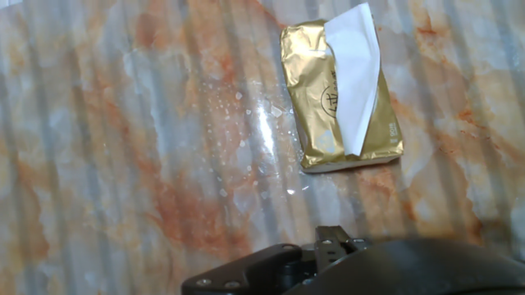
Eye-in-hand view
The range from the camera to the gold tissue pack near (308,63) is 338 millimeters.
